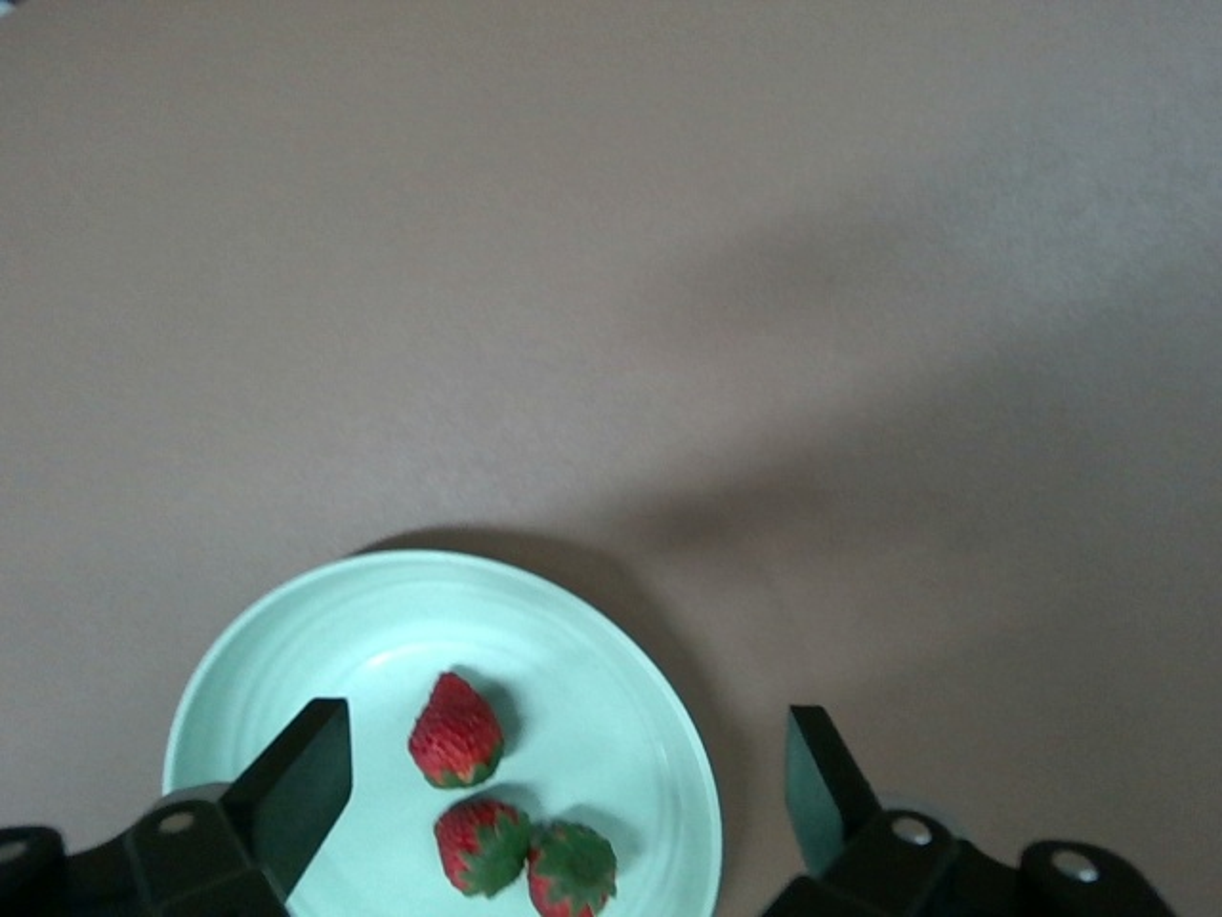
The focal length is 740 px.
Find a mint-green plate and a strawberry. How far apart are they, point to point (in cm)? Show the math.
Mint-green plate: pixel (604, 753), depth: about 26.5 cm
Strawberry: pixel (455, 744), depth: about 24.6 cm
Gap across the image: about 5.1 cm
Depth gap = 26.5 - 24.6 = 1.9 cm
Total distance = sqrt(gap across the image^2 + depth gap^2) = sqrt(5.1^2 + 1.9^2) = 5.4 cm
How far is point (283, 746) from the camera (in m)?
0.127
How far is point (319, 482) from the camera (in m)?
0.273
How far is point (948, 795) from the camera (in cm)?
26.1
